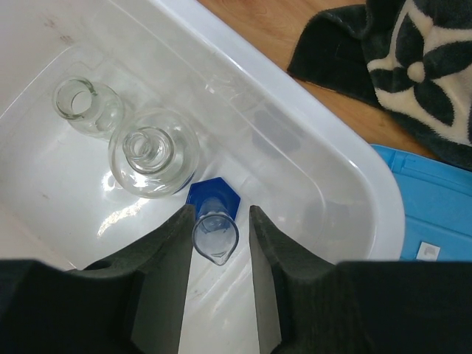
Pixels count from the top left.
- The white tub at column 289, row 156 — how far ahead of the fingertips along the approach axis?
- About 33 mm.
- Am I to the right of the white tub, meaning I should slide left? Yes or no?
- No.
